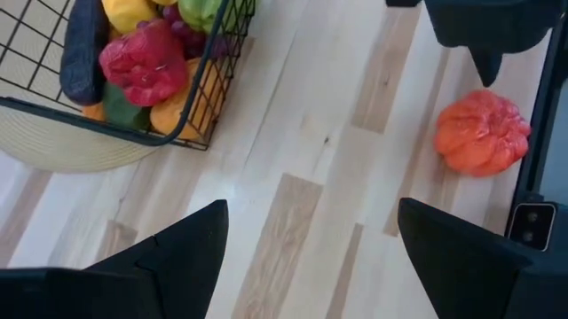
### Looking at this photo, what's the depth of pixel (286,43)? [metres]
Around 0.348 metres.

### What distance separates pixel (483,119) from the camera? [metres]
Around 0.254 metres.

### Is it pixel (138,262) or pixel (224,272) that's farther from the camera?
Pixel (224,272).

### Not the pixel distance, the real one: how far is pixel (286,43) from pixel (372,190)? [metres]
Around 0.201 metres.

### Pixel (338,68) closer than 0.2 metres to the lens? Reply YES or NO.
NO.

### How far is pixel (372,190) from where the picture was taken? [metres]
Around 0.305 metres.

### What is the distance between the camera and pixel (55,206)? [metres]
Around 0.335 metres.

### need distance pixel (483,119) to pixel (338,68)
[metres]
Around 0.158 metres.

